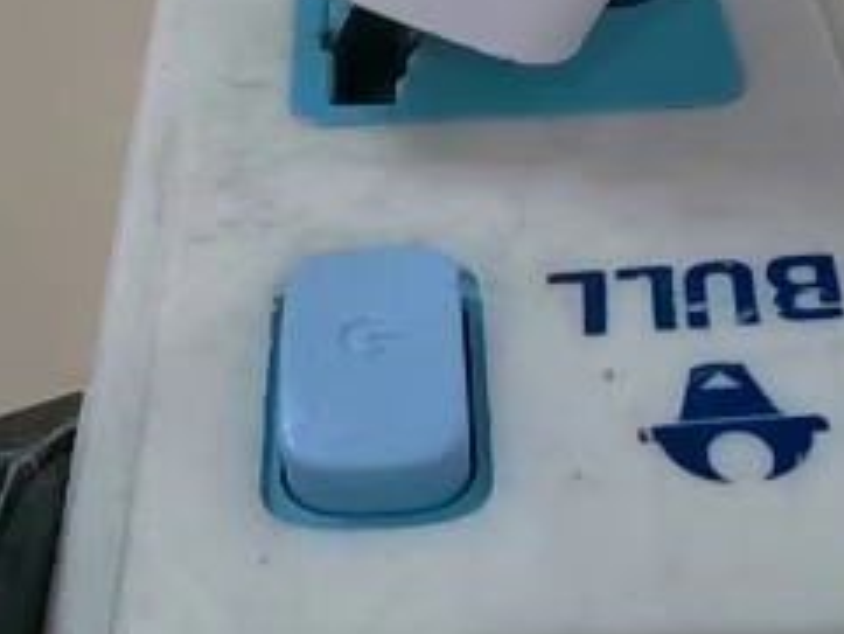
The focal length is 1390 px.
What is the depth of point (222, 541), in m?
0.072
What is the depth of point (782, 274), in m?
0.083
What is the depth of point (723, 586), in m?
0.070
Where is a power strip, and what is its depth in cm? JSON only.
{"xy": [765, 576], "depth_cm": 7.0}
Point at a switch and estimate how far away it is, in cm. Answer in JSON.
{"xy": [376, 373], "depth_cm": 7.6}
